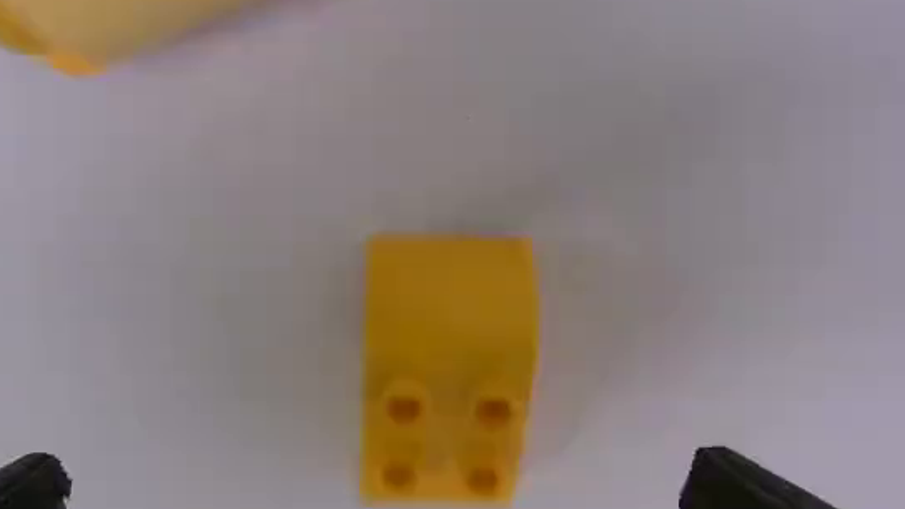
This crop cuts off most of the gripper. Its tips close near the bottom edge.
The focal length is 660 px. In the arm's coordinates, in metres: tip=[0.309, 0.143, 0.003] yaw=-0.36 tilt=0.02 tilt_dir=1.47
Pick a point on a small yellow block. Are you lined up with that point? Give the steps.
Small yellow block: at (451, 300)
Spot straight below the gripper: (379, 384)
Gap right in the image ≈ 0.013 m
Gap up in the image ≈ 0.013 m
Image right, in the arm's axes = (cos(yaw), sin(yaw)) = (cos(-0.36), sin(-0.36)) = (0.936, -0.352)
Image up, in the arm's axes = (-sin(yaw), cos(yaw)) = (0.352, 0.936)
Move = gap right * image right + gap up * image up = 0.013 * (0.936, -0.352) + 0.013 * (0.352, 0.936) = (0.017, 0.008) m
New position = tip + move = (0.309, 0.143) + (0.017, 0.008) = (0.326, 0.151) m
Distance to move = sqrt(0.017^2 + 0.008^2) = 0.019 m
Lined up (within 0.02 m)? 0.019 < 0.02, so yes
